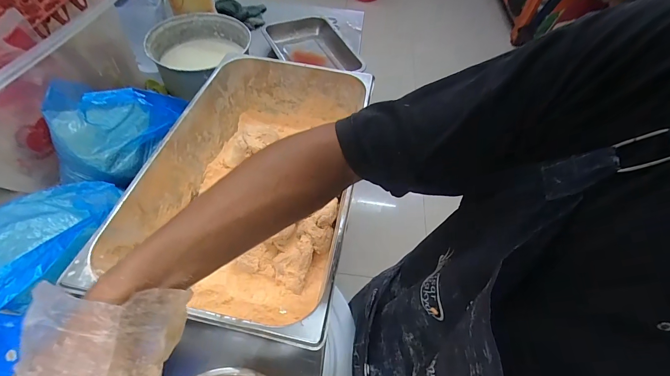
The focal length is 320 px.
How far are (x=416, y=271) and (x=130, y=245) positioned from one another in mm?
404

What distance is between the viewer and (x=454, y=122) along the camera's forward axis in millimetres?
240

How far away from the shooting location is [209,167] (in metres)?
0.647

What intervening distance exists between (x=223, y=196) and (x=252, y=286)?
332 millimetres

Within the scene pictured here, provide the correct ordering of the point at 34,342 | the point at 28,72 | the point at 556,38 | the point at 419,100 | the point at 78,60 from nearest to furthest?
the point at 34,342
the point at 556,38
the point at 419,100
the point at 28,72
the point at 78,60

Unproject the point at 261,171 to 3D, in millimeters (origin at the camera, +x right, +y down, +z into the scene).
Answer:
(-60, -13, 255)

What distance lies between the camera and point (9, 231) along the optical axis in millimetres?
414

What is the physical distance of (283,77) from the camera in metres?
0.684

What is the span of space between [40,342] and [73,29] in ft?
1.953

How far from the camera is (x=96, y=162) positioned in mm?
502

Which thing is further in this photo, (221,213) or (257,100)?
(257,100)

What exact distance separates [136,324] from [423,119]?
0.235m

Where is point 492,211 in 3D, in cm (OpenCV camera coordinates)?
(13.1, 2.0, 26.3)

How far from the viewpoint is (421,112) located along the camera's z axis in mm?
258

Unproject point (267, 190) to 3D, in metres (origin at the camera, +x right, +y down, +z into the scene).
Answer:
(-0.054, 0.002, 0.249)

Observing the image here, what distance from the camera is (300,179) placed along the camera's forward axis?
0.873ft

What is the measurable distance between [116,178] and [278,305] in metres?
0.345

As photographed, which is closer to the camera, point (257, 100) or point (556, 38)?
point (556, 38)

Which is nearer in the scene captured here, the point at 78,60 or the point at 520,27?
the point at 78,60

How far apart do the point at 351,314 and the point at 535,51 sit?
0.638 metres

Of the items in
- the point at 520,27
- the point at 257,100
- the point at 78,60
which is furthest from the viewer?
the point at 520,27

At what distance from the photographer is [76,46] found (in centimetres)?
55.7

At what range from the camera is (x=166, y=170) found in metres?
0.526
